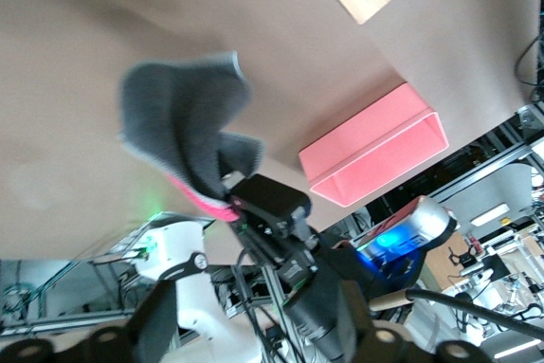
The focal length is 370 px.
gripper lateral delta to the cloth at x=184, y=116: left 95 mm
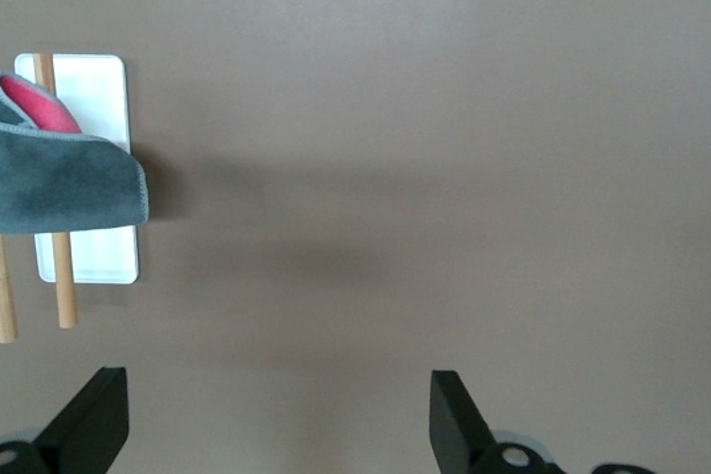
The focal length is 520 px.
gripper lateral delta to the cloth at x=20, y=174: left 218 mm
